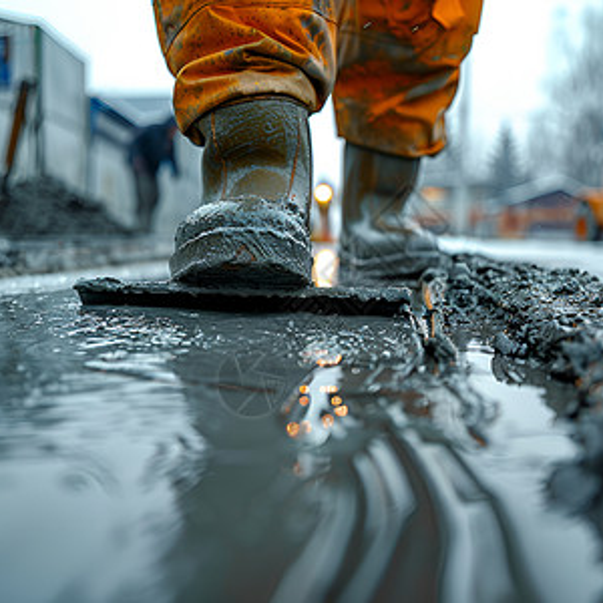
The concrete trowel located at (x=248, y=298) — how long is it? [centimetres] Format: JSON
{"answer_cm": 27.6}
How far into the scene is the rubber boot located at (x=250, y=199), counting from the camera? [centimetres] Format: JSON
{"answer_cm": 66.0}
